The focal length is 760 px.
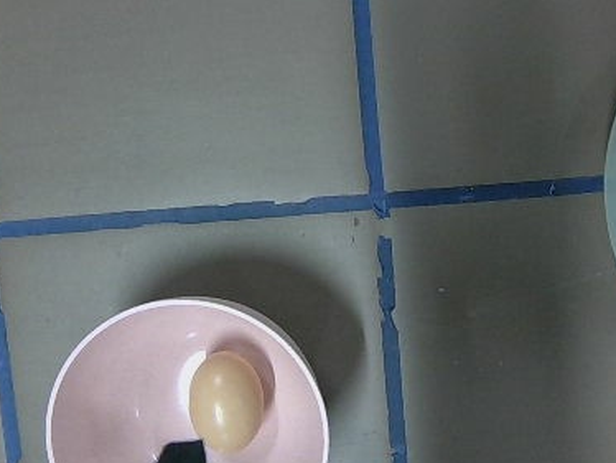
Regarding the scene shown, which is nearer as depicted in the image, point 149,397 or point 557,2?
point 557,2

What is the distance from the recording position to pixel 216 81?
1.484 ft

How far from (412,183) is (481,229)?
5.0 cm

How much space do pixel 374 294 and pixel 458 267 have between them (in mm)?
53

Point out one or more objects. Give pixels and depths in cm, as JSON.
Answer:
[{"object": "egg", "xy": [226, 402], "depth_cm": 44.5}]

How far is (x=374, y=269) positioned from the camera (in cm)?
46.1

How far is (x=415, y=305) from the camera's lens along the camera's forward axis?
46.2 cm

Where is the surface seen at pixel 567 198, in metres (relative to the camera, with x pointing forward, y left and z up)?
(0.442, -0.154, 0.019)

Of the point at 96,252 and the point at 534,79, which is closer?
the point at 534,79

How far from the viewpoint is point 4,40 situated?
0.462 m

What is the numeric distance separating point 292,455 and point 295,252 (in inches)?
4.60

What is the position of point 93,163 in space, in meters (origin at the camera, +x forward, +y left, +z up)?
(0.468, 0.128, 0.041)

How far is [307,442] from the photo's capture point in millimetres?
448

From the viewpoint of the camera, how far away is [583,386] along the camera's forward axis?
459 millimetres

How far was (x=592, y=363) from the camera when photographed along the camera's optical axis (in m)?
0.456

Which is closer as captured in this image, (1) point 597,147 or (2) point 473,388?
(1) point 597,147

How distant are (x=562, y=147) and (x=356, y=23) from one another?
142 millimetres

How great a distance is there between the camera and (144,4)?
0.450m
